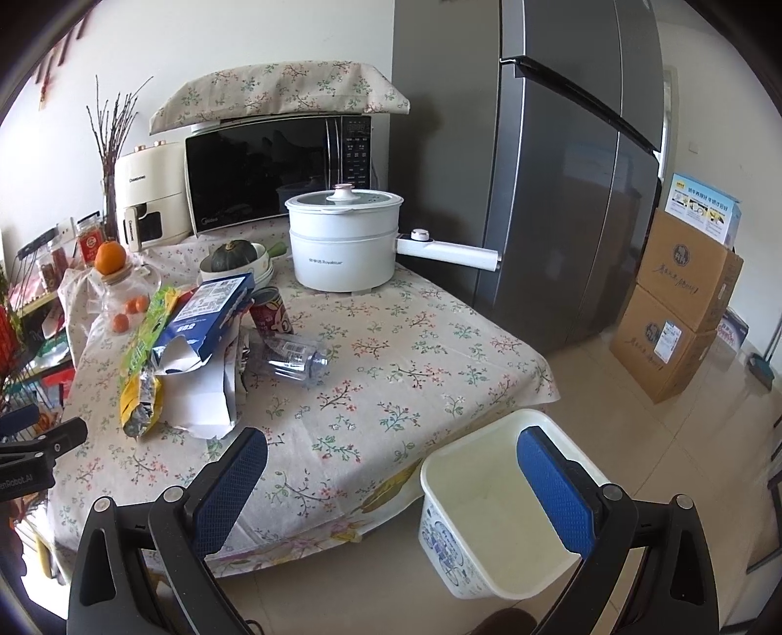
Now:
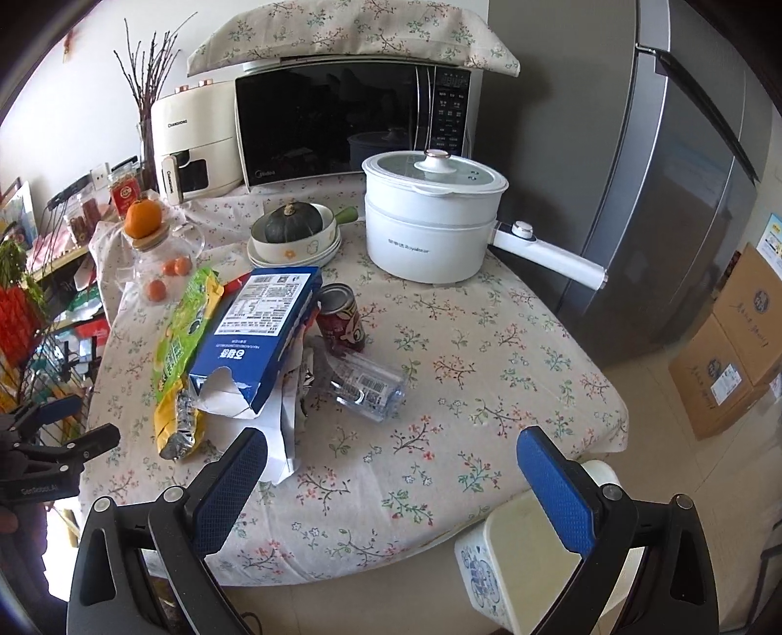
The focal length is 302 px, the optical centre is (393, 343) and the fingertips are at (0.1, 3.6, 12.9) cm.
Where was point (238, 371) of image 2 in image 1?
[190, 335]
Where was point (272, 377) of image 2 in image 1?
[215, 335]
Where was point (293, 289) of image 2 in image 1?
[231, 286]
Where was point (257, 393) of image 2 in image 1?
[203, 343]
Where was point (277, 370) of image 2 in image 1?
[219, 335]
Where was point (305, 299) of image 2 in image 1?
[241, 292]
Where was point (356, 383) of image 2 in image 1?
[282, 349]
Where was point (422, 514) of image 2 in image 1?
[349, 453]
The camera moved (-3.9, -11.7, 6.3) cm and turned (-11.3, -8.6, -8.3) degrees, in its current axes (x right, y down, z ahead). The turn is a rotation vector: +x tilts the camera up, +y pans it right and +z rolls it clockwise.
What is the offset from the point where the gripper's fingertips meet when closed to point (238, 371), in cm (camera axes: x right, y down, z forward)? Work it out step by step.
In image 1: (190, 335)
Lens distortion: too large to triangulate
Depth ~ 22.8 cm
Right of the camera ~ -13.0 cm
Down from the camera ~ 2.3 cm
From the fingertips = (right, down, depth) - fingertips = (-13.0, 2.3, 22.8) - (0.1, 3.6, 12.9) = (-13.1, -1.3, 9.9) cm
Between the fingers? no
